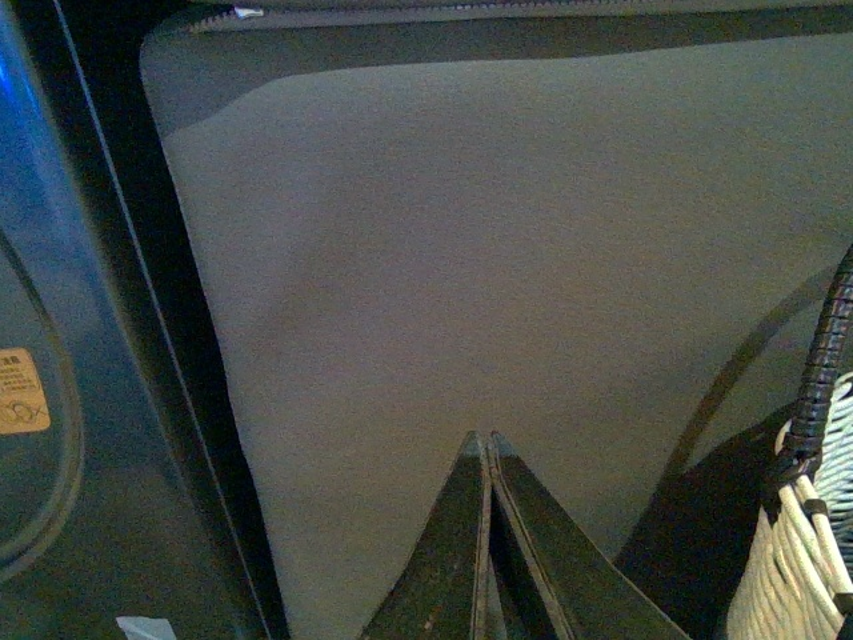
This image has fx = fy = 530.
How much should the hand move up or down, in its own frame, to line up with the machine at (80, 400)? 4.6 inches down
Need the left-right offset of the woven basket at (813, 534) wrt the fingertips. 4.9 inches right
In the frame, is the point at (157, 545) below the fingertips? yes
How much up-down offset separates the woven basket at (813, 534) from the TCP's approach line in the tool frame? 3.2 inches down
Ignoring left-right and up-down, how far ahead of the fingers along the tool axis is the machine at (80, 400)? 6.4 inches
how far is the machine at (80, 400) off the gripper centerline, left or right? 8.1 inches left
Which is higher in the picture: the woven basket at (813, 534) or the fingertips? the fingertips
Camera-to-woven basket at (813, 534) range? 7.1 inches
